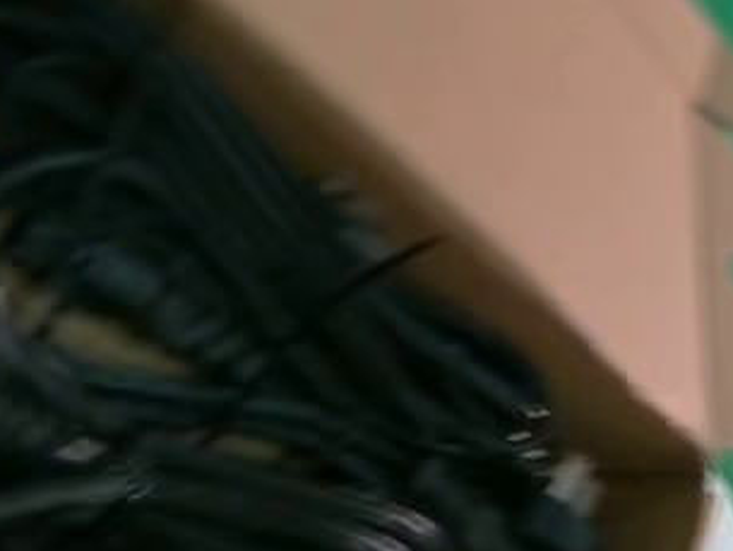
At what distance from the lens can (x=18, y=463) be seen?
0.526ft

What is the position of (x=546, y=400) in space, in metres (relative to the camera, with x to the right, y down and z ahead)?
(0.051, 0.035, 0.266)

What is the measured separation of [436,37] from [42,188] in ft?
0.375

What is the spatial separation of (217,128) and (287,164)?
21 millimetres

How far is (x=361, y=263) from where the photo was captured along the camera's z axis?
0.238m

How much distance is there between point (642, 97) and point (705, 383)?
0.120 metres

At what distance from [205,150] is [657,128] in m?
0.202

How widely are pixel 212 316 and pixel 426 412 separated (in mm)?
61

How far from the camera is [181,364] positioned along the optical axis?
23.3 cm

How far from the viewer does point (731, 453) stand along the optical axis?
29.2 centimetres

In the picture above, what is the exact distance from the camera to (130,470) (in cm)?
17.9

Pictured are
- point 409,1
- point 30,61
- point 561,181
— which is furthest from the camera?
point 561,181

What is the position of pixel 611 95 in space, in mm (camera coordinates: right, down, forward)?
(90, -66, 335)

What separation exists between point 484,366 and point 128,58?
4.77 inches

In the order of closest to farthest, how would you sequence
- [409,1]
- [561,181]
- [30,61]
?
1. [30,61]
2. [409,1]
3. [561,181]

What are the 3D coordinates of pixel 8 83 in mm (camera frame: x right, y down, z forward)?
(-74, -41, 204)

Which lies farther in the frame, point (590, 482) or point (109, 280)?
point (590, 482)

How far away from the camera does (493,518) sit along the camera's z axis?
26.2cm

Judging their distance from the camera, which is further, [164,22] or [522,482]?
[522,482]

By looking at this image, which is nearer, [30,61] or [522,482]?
[30,61]

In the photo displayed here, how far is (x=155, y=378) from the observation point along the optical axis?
0.744 ft

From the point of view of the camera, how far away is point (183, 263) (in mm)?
225

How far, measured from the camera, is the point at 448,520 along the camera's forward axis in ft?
0.835
